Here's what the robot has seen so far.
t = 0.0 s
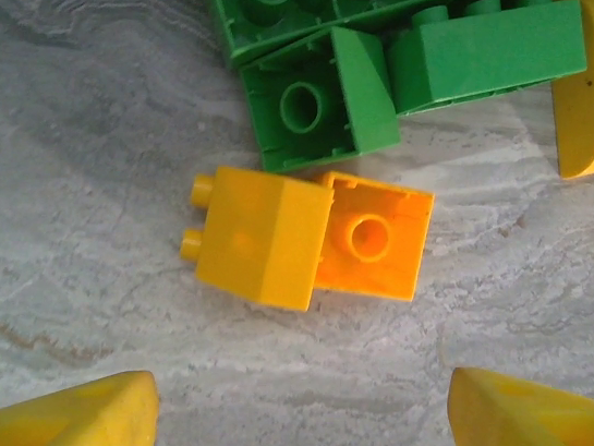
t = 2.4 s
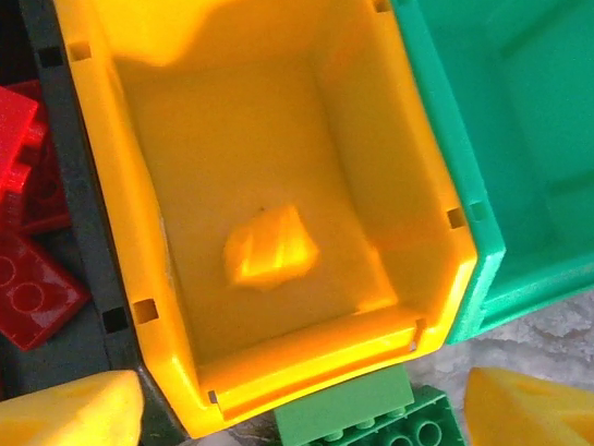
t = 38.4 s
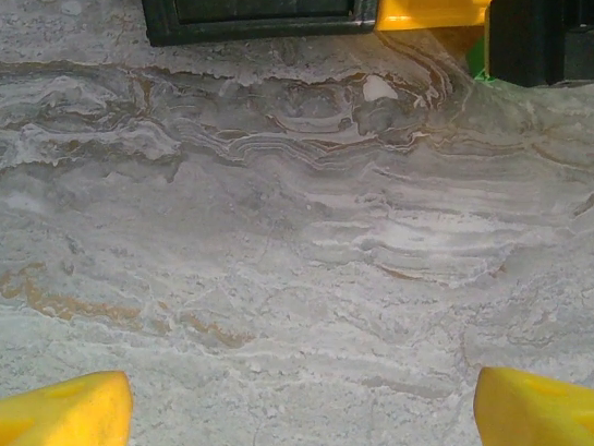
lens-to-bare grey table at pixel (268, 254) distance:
9 inches
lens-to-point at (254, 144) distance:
9 inches
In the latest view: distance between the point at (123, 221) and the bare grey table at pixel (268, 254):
3 inches
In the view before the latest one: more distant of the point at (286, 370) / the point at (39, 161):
the point at (286, 370)
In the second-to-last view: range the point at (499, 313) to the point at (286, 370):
4 inches
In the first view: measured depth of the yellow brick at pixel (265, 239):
4 inches
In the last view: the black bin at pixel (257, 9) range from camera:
8 inches
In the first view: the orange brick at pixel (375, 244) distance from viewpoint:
5 inches
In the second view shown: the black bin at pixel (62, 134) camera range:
5 inches
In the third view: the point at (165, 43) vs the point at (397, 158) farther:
the point at (397, 158)
